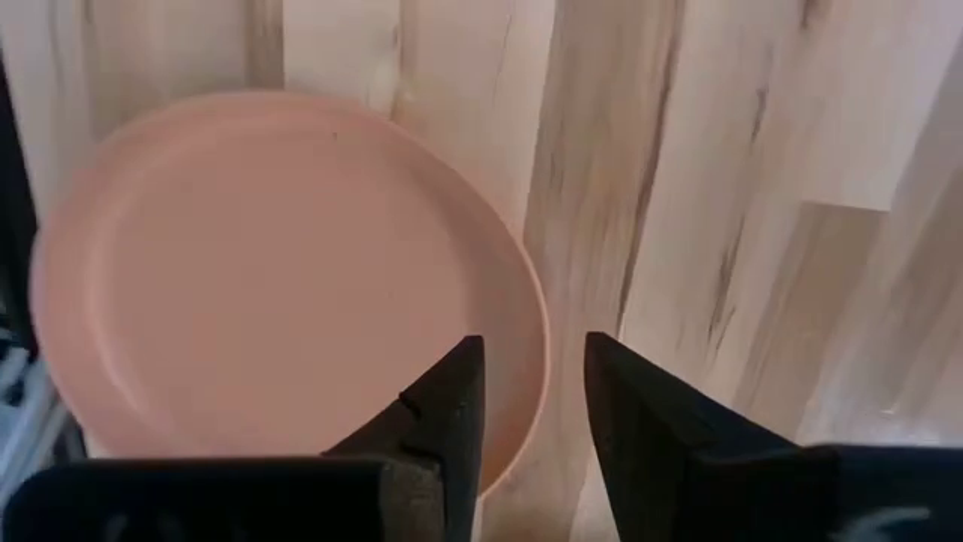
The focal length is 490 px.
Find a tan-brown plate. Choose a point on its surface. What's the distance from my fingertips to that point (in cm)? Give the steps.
Where the fingertips would meet: pixel (538, 354), depth: about 10.9 cm
Tan-brown plate: pixel (273, 286), depth: about 19.6 cm
Forward = object depth - fingertip depth = 19.6 - 10.9 = 8.7 cm
Right of the fingertips: about -9.9 cm
Down from the fingertips: about -1.2 cm
Distance = sqrt(forward^2 + right^2 + down^2) = sqrt(8.7^2 + (-9.9)^2 + (-1.2)^2) = 13.2 cm
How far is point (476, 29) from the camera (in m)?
0.16
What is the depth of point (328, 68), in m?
0.17
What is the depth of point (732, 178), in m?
0.18
